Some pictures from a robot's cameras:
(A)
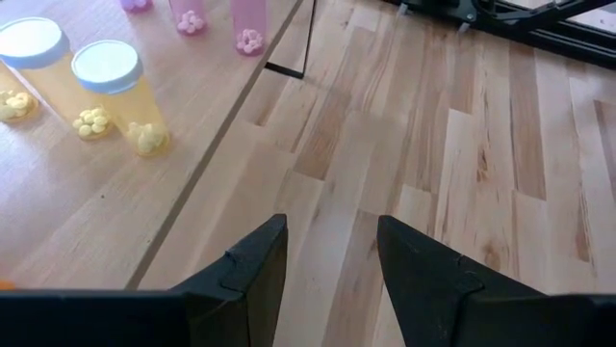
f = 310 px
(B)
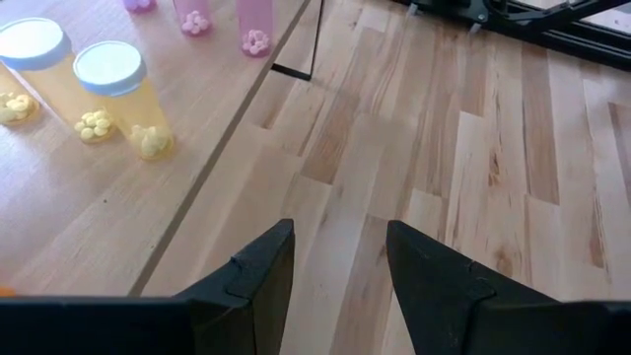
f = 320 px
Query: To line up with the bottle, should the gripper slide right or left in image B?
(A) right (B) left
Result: B
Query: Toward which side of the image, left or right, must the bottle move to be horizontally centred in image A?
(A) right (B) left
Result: A
